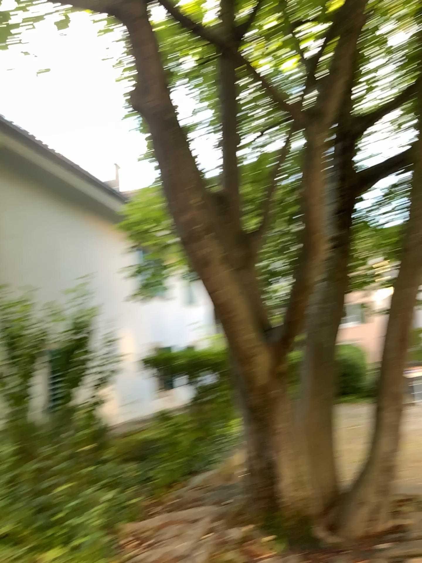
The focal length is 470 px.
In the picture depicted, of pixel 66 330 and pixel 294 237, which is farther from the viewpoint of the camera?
pixel 66 330

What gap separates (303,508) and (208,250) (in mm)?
2054

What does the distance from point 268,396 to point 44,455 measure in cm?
165

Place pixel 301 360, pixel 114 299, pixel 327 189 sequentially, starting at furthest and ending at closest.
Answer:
pixel 114 299 → pixel 301 360 → pixel 327 189

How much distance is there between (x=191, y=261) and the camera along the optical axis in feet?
8.82

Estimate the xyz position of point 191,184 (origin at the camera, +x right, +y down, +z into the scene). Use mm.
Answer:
(-106, -509, 2639)

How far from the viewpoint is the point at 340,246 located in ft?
8.68

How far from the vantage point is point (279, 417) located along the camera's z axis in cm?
341

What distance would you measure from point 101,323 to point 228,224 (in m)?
2.40

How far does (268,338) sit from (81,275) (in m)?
2.32

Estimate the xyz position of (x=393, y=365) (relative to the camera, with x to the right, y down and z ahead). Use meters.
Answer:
(1.32, 0.65, 3.38)

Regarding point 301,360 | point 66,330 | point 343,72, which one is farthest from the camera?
point 66,330

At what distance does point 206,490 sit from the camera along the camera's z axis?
424 cm

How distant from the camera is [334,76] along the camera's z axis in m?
2.31

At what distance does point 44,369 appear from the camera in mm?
4164

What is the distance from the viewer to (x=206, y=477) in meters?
4.71

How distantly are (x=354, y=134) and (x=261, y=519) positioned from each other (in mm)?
2714

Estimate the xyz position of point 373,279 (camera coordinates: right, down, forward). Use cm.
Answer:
(140, 3, 402)

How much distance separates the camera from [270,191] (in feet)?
11.5

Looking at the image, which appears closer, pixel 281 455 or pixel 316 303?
pixel 316 303

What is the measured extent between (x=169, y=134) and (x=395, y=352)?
7.19 feet

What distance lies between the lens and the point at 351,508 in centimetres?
338

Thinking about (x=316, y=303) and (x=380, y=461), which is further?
(x=380, y=461)
